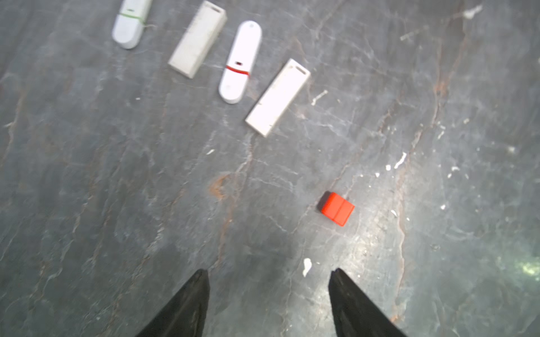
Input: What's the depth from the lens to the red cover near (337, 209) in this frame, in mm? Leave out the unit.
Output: 129
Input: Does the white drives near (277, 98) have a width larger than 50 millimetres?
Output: nope
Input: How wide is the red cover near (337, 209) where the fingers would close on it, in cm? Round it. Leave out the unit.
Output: 2
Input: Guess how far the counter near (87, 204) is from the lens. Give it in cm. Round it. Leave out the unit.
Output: 14
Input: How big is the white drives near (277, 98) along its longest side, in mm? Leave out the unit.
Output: 57
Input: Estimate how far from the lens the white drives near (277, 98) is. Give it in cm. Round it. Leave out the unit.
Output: 14
